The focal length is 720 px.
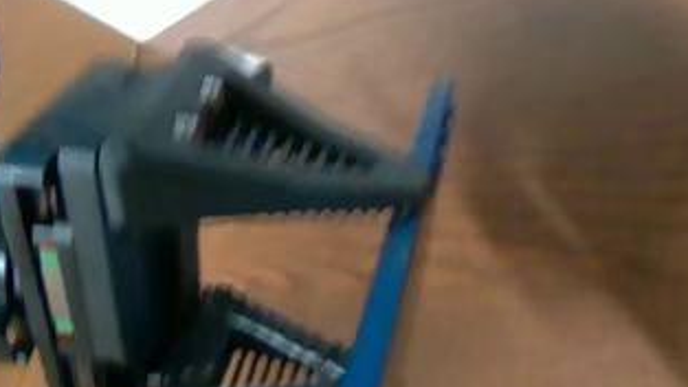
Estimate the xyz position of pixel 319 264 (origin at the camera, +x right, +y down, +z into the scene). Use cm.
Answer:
(-1.6, 4.8, 47.1)

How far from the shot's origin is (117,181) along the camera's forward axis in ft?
0.528

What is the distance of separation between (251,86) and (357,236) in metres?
0.261

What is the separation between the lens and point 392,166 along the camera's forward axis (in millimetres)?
191

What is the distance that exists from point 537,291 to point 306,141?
0.178m

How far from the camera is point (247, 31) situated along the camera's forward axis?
715 millimetres

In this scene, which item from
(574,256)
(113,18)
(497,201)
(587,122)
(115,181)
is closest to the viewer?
(115,181)

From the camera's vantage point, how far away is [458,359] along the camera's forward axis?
351 mm

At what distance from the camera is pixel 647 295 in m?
0.289

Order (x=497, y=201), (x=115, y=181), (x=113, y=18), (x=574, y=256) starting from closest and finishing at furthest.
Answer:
1. (x=115, y=181)
2. (x=574, y=256)
3. (x=497, y=201)
4. (x=113, y=18)

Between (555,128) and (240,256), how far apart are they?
280 millimetres

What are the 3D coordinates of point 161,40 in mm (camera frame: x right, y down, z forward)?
(-229, -191, 912)

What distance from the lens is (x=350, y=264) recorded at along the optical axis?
446mm

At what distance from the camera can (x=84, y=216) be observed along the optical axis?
16.7 centimetres

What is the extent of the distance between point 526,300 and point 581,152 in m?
0.076

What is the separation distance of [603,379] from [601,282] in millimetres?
43

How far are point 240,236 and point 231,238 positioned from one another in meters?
0.013

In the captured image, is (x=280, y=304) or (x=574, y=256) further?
(x=280, y=304)

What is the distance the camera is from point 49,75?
2.950 ft

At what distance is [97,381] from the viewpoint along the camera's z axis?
0.206 meters

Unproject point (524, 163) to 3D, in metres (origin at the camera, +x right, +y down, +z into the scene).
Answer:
(0.093, -0.015, 0.370)

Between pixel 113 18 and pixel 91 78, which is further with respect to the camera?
pixel 113 18

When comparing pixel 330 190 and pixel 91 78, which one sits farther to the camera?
pixel 91 78
